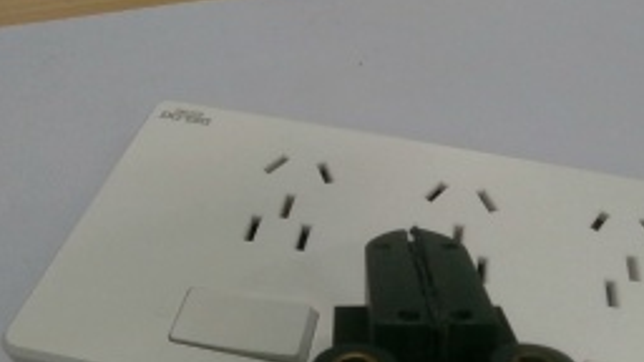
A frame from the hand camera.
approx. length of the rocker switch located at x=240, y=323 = 1 inch
